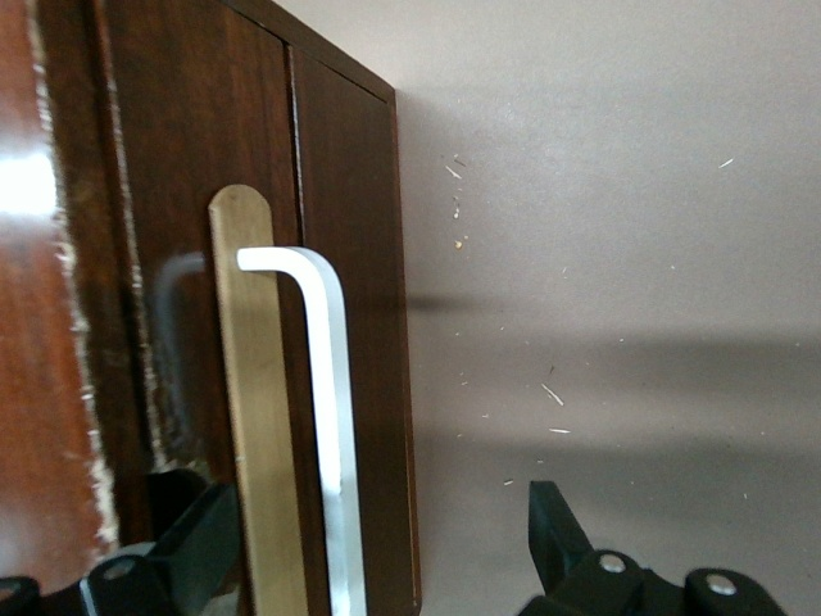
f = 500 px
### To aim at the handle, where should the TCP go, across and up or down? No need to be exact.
Left by 0.02 meters, up by 0.07 meters

